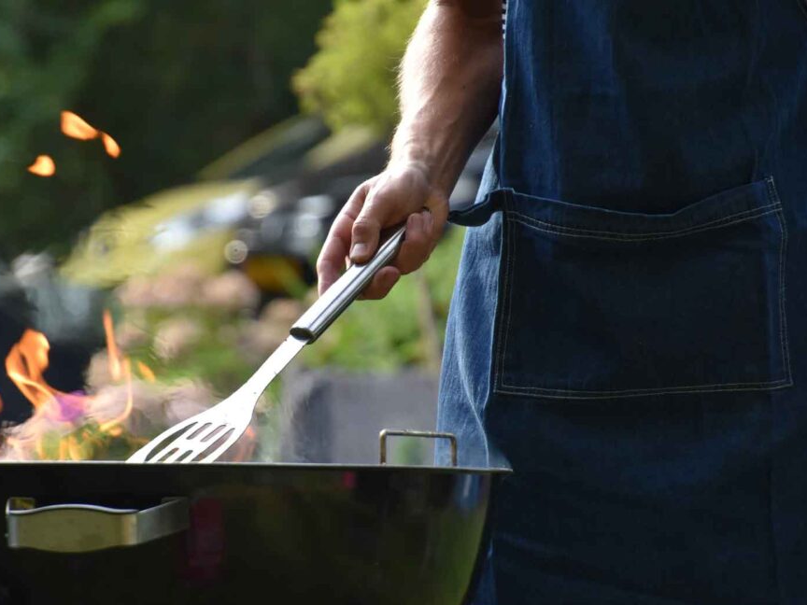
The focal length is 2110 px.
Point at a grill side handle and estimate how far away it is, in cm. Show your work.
Pixel: (91, 526)
Endpoints: (7, 528), (189, 522)
Apparent size = sqrt((189 - 7)**2 + (528 - 522)**2) = 182 px
Real size ~ 14.3 cm
Depth = focal length * real size / apparent size = 2110 * 14.3 / 182 = 165.8 cm
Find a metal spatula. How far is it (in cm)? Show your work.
Pixel: (243, 400)
Endpoints: (128, 461), (402, 239)
Apparent size = sqrt((402 - 128)**2 + (461 - 239)**2) = 353 px
Real size ~ 32.0 cm
Depth = focal length * real size / apparent size = 2110 * 32.0 / 353 = 191.3 cm
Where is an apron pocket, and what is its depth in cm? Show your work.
Pixel: (642, 297)
Endpoints: (498, 306), (783, 288)
Apparent size = sqrt((783 - 498)**2 + (306 - 288)**2) = 286 px
Real size ~ 27.1 cm
Depth = focal length * real size / apparent size = 2110 * 27.1 / 286 = 199.9 cm
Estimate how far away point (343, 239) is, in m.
2.05
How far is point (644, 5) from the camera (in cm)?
203.2
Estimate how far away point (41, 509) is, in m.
1.64
